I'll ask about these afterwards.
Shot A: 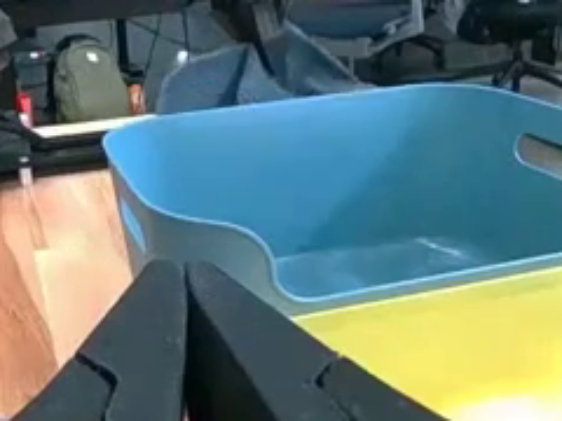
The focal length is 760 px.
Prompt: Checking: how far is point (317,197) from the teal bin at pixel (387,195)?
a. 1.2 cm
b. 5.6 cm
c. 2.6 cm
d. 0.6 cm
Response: b

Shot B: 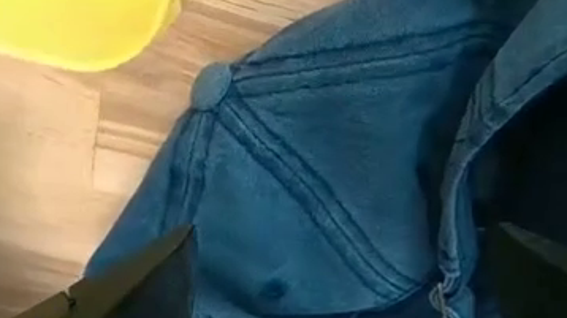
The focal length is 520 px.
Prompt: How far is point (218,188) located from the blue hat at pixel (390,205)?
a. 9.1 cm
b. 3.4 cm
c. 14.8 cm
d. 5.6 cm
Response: d

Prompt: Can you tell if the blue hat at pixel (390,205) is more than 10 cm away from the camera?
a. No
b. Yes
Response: b

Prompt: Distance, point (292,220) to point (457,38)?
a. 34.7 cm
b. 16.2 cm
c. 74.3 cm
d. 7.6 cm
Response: d

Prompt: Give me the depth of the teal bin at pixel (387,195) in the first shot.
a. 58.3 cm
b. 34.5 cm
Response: a

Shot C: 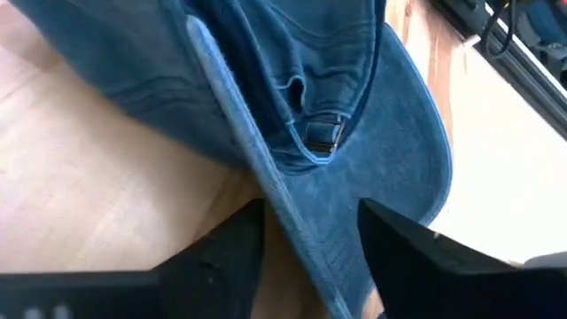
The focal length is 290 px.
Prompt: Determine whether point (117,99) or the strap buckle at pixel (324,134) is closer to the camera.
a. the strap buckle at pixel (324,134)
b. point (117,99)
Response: b

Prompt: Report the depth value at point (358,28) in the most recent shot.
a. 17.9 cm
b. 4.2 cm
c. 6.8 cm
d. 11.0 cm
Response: a

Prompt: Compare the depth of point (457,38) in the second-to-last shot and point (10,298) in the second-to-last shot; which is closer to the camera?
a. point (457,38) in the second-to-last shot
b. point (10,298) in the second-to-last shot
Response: a

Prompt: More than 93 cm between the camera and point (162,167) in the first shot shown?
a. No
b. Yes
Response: a

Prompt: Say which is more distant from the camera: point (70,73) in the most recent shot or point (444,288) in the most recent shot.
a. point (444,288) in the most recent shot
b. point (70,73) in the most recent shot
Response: b

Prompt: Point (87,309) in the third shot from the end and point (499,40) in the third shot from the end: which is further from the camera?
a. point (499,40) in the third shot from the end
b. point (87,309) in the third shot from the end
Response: a

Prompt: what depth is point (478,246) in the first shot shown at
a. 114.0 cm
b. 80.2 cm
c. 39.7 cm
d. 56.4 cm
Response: d

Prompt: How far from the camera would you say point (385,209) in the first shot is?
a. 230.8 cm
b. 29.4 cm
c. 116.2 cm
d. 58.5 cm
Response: d

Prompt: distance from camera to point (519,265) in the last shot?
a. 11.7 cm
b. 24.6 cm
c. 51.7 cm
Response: b

